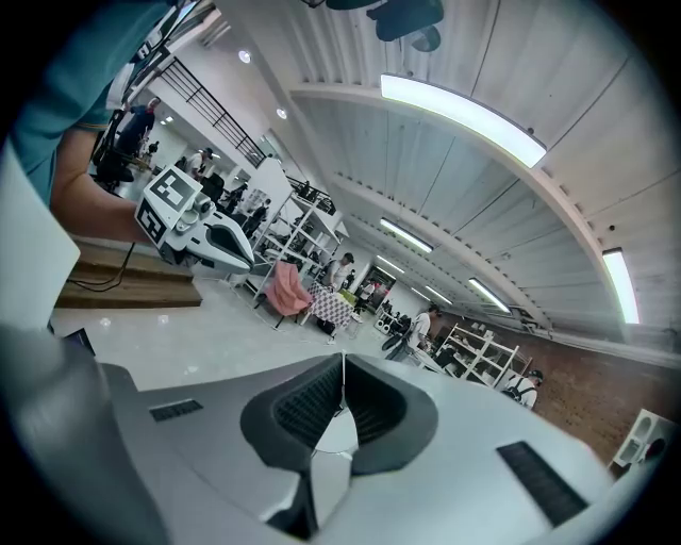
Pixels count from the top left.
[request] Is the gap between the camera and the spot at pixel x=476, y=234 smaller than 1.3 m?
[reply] No.
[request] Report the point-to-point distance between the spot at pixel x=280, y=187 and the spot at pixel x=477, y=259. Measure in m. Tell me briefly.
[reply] Roughly 10.99 m.
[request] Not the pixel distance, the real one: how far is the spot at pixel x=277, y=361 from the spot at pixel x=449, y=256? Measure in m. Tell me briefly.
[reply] About 5.46 m.
